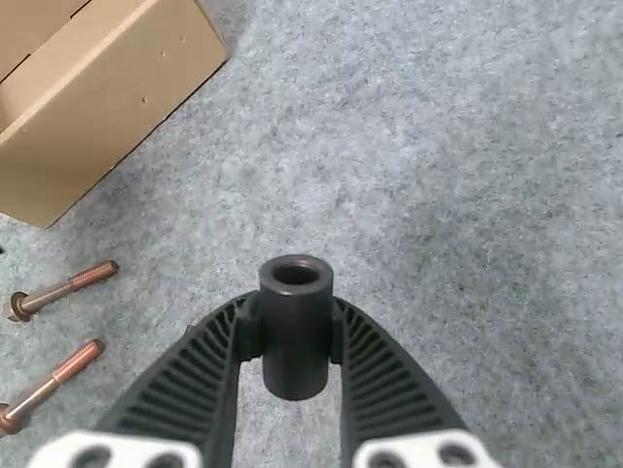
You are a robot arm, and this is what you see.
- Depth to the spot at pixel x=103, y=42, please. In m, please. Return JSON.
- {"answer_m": 0.262}
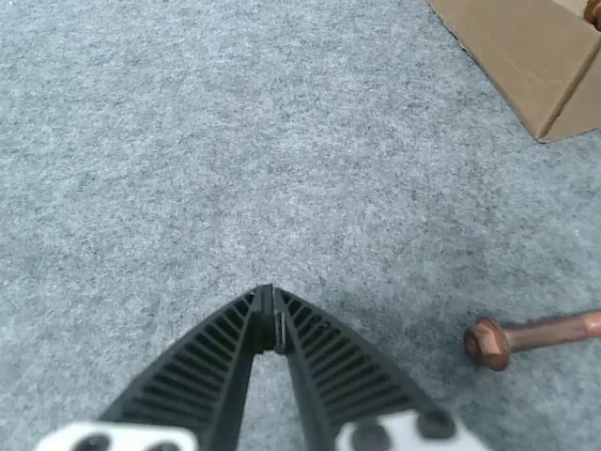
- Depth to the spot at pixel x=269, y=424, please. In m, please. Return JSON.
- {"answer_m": 0.163}
